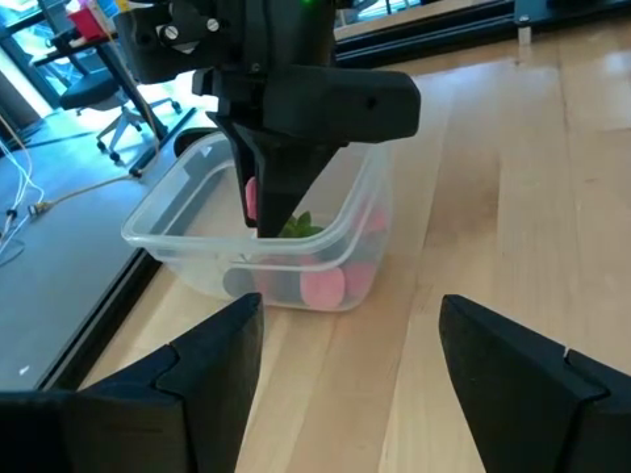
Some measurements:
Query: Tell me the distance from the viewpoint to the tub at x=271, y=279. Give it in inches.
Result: 10.7in
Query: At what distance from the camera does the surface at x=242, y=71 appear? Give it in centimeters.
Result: 21.3cm
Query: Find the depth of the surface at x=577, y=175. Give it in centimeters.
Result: 30.2cm
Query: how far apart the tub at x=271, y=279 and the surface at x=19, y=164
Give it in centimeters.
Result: 417.2cm
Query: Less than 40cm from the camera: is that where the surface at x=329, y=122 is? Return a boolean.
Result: true
